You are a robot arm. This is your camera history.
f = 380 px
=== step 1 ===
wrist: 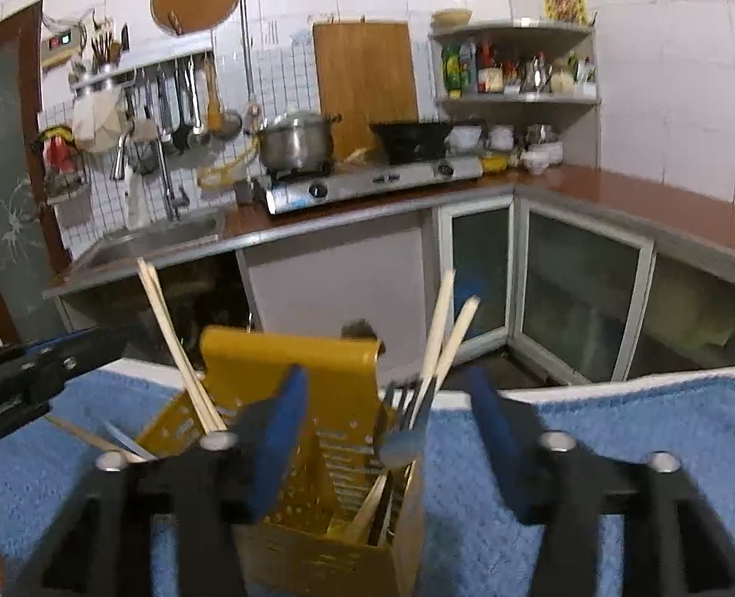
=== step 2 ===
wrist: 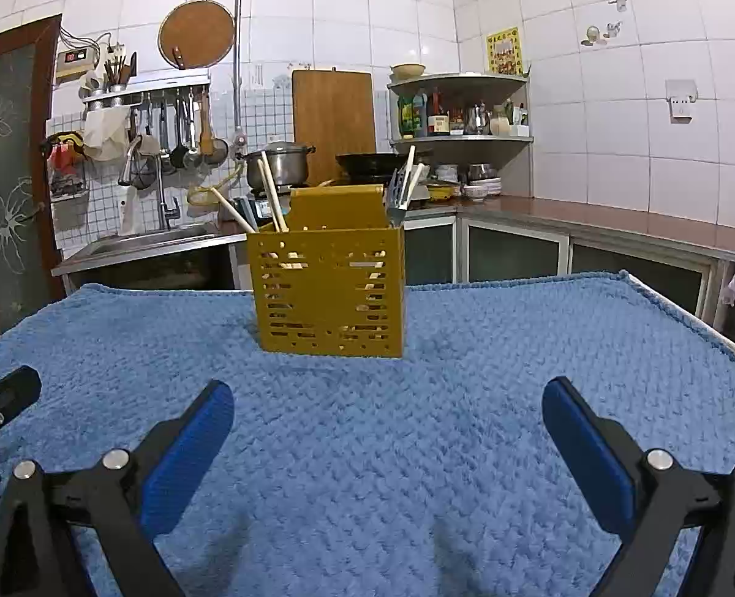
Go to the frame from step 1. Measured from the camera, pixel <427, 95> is 1.5 m away.
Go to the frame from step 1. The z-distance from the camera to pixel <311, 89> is 1.3 m.
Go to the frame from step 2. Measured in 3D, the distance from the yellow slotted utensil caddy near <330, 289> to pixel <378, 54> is 1.9 m.
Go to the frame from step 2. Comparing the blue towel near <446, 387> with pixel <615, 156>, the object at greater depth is pixel <615, 156>.
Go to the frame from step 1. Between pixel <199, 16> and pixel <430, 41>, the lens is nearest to pixel <199, 16>.
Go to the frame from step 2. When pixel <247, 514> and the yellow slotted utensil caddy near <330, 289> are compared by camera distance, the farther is the yellow slotted utensil caddy near <330, 289>.
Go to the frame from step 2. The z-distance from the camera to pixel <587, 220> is 1.0 m.
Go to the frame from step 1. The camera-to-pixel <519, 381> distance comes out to 1.3 m.
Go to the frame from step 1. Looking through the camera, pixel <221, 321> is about 1.4 m away.
